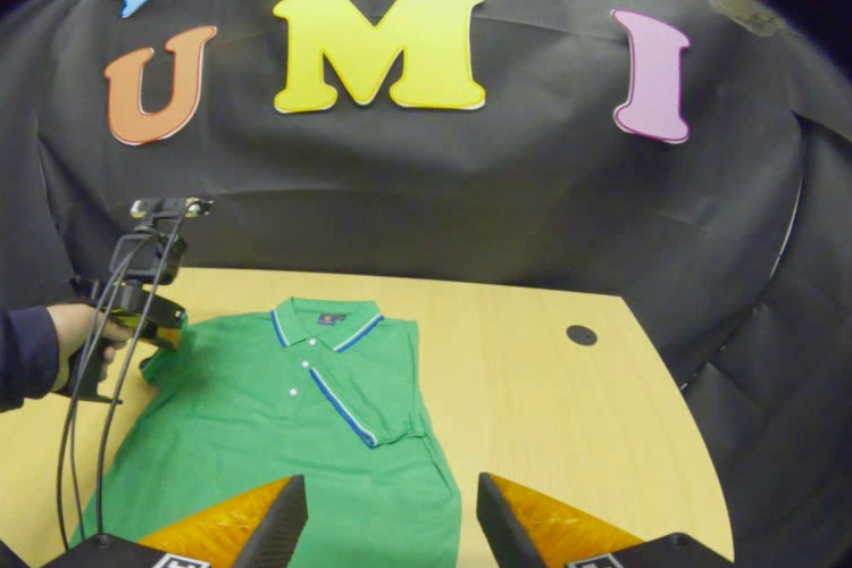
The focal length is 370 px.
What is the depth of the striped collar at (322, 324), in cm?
59.3
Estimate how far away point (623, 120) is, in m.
0.413
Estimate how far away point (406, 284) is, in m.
0.676
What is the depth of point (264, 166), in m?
0.576
